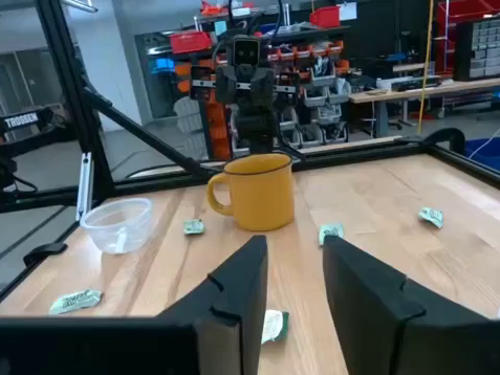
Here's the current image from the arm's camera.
[request] Would a person facing the camera need to reach to their right to get the pale green packet at (85, 299)?
[reply] Yes.
[request] If the yellow mug and the pale green packet at (85, 299) swapped places, on which side of the pale green packet at (85, 299) would the yellow mug then be in the image, right or left?
[reply] Left.
